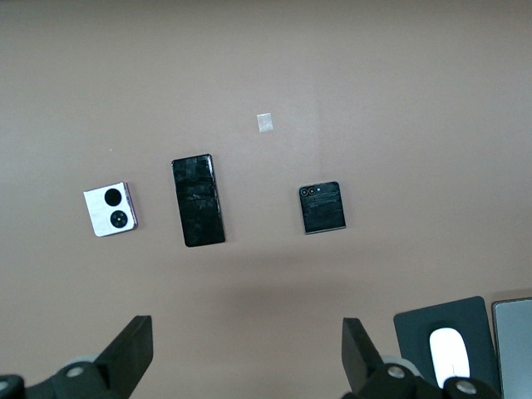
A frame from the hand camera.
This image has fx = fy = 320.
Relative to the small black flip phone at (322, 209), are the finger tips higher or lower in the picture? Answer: In the picture, the finger tips appear lower than the small black flip phone at (322, 209).
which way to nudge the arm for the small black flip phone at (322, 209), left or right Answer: Confirmed: right.
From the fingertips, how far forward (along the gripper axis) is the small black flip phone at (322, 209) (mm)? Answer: That'd be 396 millimetres.
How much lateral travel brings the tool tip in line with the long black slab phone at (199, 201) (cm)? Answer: For the long black slab phone at (199, 201): 11.3 centimetres left.
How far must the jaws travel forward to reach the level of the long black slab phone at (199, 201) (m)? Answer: 0.407 metres along the approach axis.
